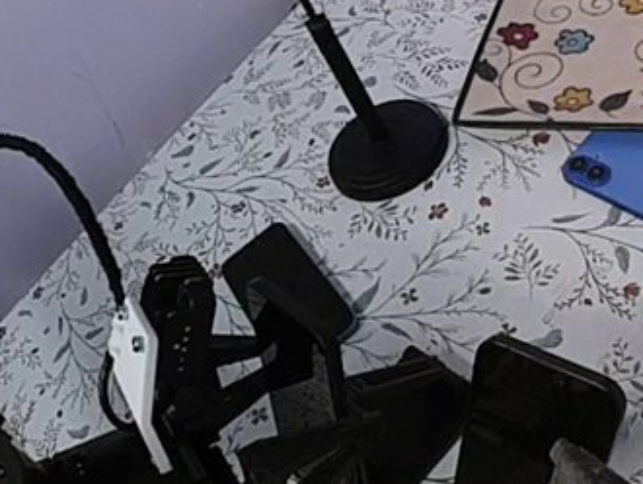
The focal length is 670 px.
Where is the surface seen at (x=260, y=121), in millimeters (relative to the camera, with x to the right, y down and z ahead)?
(-67, -131, 718)

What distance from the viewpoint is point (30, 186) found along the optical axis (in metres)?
0.76

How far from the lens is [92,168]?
808 millimetres

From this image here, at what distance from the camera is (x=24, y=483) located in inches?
8.69

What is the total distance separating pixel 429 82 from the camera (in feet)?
2.06

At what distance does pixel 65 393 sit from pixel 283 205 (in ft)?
0.89

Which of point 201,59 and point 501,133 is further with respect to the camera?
point 201,59

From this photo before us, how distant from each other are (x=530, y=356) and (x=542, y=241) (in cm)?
21.9

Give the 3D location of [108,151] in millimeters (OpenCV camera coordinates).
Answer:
(-274, -114, 816)

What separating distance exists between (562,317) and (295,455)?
0.22 metres

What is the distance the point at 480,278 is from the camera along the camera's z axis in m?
0.47

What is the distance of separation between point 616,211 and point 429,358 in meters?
0.17

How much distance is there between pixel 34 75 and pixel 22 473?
61.4 cm

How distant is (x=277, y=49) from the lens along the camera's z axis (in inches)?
31.65

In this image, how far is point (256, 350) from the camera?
1.194ft

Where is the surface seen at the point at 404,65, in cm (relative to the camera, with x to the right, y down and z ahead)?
(8.7, -18.0, 66.5)

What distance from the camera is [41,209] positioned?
777 millimetres

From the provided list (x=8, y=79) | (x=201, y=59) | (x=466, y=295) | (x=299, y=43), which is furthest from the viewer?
(x=201, y=59)

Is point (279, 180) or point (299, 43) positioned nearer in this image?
point (279, 180)

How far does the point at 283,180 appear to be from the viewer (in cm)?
63.9

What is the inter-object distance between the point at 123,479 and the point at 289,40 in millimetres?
639

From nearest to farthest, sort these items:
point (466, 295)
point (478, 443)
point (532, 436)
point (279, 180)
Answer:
1. point (532, 436)
2. point (478, 443)
3. point (466, 295)
4. point (279, 180)

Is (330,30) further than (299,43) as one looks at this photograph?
No
